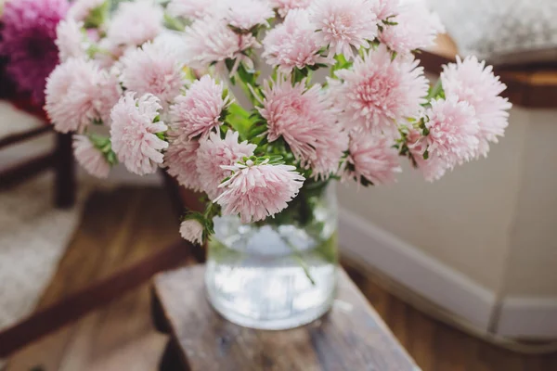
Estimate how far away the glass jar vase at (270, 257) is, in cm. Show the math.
Edges: (326, 183), (325, 313)
Actual span ≈ 18.3 cm
Apparent span = √((326 − 325)² + (313 − 183)²) = 130 px
Focal length ≈ 580 px
Depth = focal length × actual span ÷ apparent span = 580 × 18.3 ÷ 130 = 81.6 cm
